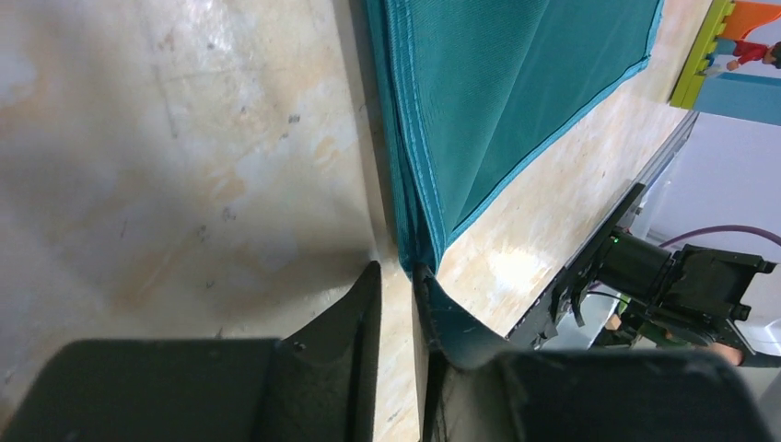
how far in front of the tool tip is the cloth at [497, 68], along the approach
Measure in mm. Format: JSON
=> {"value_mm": 51}
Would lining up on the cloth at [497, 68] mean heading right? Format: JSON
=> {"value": true}
